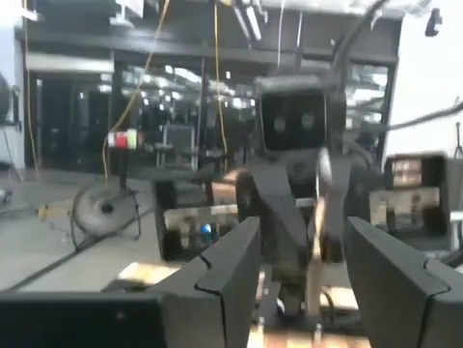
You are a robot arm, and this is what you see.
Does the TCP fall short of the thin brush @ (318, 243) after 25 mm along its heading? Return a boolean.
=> False
